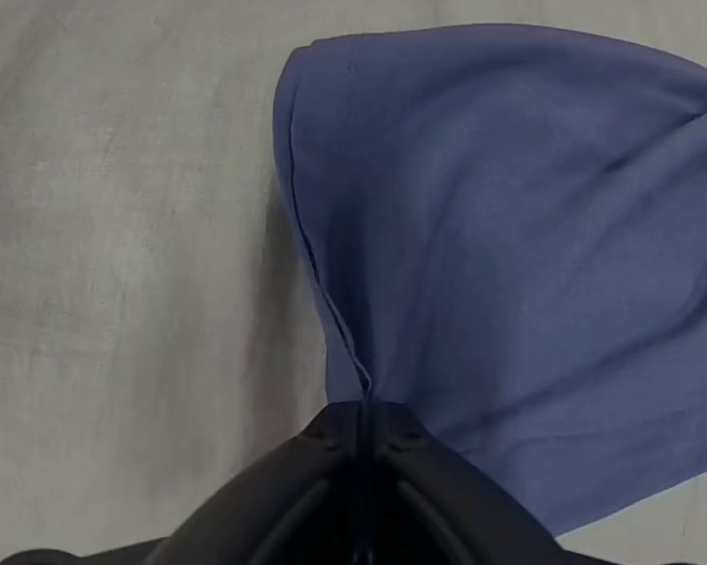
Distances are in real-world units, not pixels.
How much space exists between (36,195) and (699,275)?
0.886 feet

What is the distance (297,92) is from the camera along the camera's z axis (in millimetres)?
159

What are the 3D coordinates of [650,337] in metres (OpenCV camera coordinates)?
(0.110, 0.024, 0.148)

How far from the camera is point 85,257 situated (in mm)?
141

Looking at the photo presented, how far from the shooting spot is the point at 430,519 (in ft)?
0.233

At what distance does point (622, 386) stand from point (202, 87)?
19.6 centimetres

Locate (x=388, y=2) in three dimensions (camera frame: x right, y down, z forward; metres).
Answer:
(0.016, -0.133, 0.188)

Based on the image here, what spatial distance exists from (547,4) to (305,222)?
0.180 meters

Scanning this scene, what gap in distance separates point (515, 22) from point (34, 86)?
233mm

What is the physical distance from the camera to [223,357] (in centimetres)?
13.5

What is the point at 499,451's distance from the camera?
0.434 feet

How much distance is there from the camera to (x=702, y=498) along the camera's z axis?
130mm

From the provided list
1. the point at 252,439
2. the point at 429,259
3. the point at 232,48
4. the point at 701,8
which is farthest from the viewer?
the point at 701,8

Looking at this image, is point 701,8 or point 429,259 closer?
point 429,259

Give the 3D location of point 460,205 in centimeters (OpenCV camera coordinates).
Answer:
(3.7, -2.7, 15.4)

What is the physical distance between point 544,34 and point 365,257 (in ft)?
0.417

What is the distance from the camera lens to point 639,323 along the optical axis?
0.149 meters

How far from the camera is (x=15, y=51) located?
0.169 meters

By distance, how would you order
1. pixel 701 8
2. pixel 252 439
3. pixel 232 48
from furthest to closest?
pixel 701 8, pixel 232 48, pixel 252 439

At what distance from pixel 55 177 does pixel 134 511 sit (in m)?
0.123

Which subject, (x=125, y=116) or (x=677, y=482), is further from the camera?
(x=125, y=116)

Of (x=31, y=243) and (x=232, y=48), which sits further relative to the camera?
(x=232, y=48)

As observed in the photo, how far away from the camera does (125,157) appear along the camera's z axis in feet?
0.504
